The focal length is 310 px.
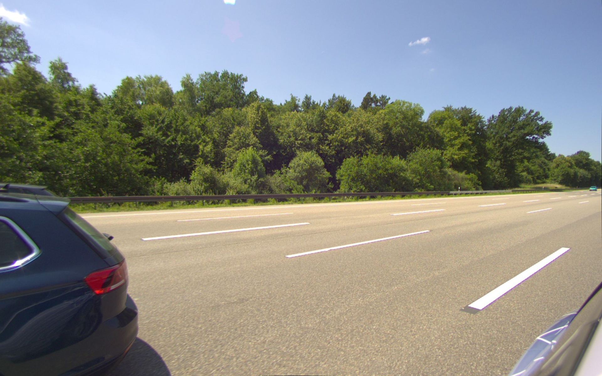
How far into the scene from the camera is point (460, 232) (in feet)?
32.8

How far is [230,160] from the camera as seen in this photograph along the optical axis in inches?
1473

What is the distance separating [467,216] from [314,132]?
1417 inches

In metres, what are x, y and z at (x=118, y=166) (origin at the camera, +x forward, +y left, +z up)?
(21.76, 12.46, 1.20)

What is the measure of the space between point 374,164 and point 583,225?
29.1 metres

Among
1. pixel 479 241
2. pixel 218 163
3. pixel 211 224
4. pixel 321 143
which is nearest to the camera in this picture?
pixel 479 241

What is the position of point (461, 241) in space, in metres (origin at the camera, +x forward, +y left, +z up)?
(8.29, -4.36, -1.46)

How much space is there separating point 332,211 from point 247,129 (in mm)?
30120

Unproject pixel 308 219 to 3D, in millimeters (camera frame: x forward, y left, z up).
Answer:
(13471, -474, -1444)

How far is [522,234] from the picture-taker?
31.6ft

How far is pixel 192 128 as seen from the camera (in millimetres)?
36283

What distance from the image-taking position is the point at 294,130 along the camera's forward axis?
45141 millimetres

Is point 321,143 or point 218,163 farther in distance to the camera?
point 321,143

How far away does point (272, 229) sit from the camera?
10.2m

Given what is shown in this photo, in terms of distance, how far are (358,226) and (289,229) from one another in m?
2.65

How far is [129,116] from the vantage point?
32.3m

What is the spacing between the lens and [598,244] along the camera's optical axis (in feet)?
26.1

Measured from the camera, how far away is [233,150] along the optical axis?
38.0 metres

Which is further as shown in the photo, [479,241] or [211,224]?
[211,224]

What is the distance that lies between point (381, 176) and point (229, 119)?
22.4 metres

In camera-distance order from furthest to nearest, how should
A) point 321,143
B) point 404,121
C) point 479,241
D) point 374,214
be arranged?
1. point 404,121
2. point 321,143
3. point 374,214
4. point 479,241

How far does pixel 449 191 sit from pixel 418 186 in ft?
16.8
